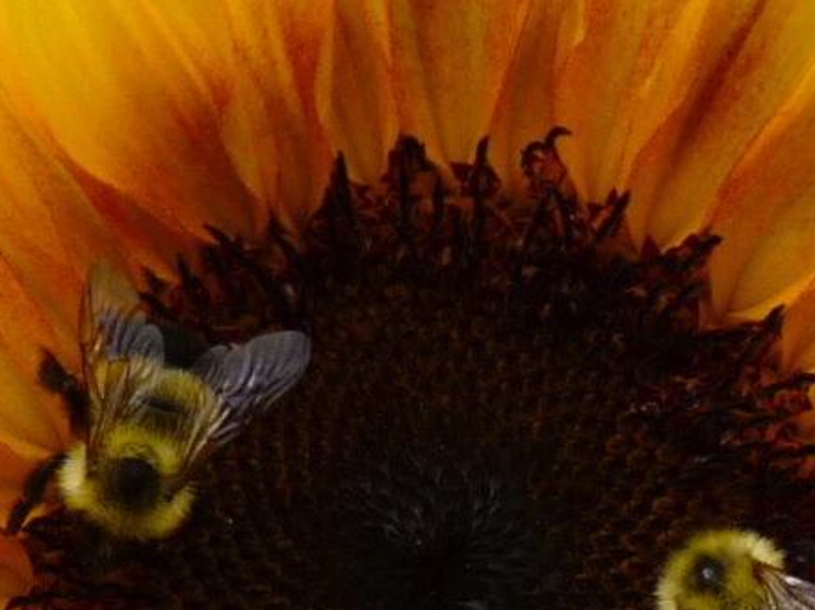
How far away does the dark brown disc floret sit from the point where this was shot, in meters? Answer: approximately 0.279 metres
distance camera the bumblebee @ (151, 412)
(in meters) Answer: approximately 0.264 metres
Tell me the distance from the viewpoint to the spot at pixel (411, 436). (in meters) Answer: approximately 0.283 metres
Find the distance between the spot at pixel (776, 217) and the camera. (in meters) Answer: approximately 0.269 metres
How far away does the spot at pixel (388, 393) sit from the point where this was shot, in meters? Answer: approximately 0.284 metres
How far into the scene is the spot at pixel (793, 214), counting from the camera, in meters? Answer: approximately 0.268 metres
